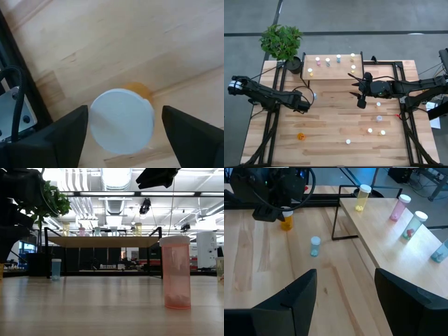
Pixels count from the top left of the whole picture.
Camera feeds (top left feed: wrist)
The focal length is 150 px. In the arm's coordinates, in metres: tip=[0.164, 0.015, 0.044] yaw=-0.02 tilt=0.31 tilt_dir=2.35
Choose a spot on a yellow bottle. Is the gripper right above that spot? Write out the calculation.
Yellow bottle: at (122, 120)
Spot straight below the gripper: (125, 111)
Offset right in the picture ~ -0.001 m
Offset up in the picture ~ -0.002 m
Picture right, in the arm's axes = (cos(yaw), sin(yaw)) = (cos(-0.02), sin(-0.02)) = (1.000, -0.020)
Picture up, in the arm's axes = (-sin(yaw), cos(yaw)) = (0.020, 1.000)
Move = offset right * picture right + offset up * picture up = -0.001 * (1.000, -0.020) + (-0.002) * (0.020, 1.000) = (-0.001, -0.002) m
New position = tip + move = (0.164, 0.015) + (-0.001, -0.002) = (0.163, 0.013) m
Distance to move = sqrt((-0.001)**2 + (-0.002)**2) = 0.002 m
Lined up (within 0.02 m)? 0.002 < 0.02, so yes
